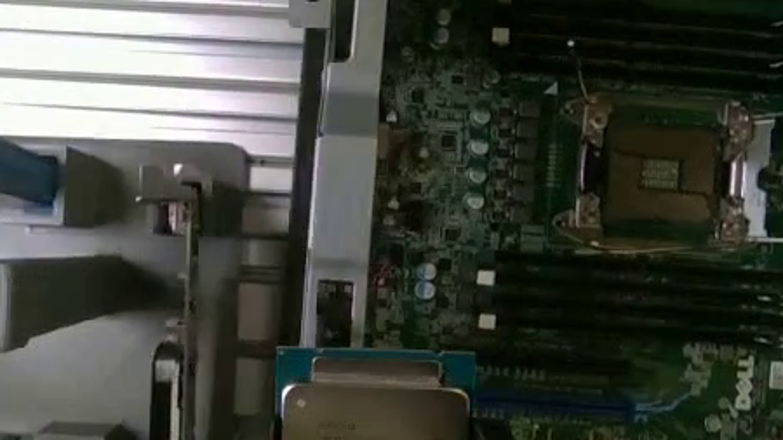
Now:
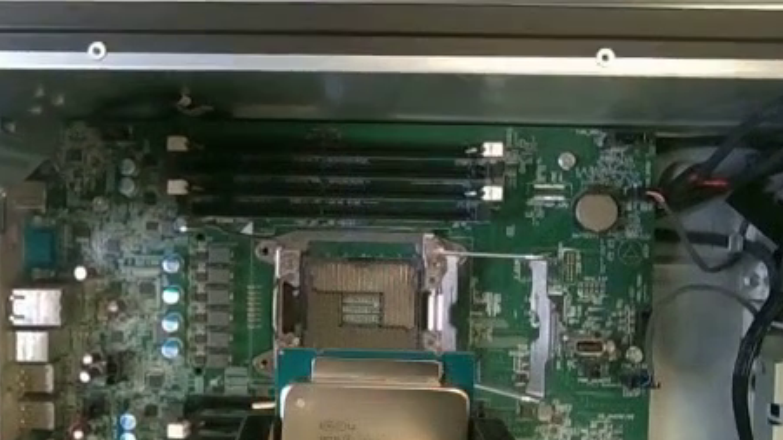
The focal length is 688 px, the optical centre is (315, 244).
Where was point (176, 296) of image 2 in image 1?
[485, 147]
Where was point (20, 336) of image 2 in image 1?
hidden
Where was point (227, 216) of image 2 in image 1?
[533, 74]
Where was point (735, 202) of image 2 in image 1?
out of view
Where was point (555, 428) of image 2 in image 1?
out of view
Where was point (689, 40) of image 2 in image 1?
out of view
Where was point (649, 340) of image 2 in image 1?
out of view
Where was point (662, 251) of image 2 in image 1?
out of view
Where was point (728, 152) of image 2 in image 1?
out of view
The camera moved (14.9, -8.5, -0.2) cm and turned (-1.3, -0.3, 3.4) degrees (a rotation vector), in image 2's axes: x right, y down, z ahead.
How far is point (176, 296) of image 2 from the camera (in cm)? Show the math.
Match in image 1: (485, 147)
Lens distortion: small
Corrected for the turn = (485, 147) rotated by (1.3, 0.3, -3.4) degrees = (483, 121)
Shift in x = 483 - 176 = 307 px
Pixels from centre = 483 - 315 = 168 px
Depth = (focal length * move right - pixels from centre * move ahead) / shift = (688 * 14.9 - 168 * (-0.2)) / 307 = (10251.2 - (-33.6)) / 307 = 10284.8 / 307 = 33.5 cm
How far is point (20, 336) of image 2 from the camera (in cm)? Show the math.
Match in image 1: hidden, so can't triangulate
Depth by eye: about 31.6 cm
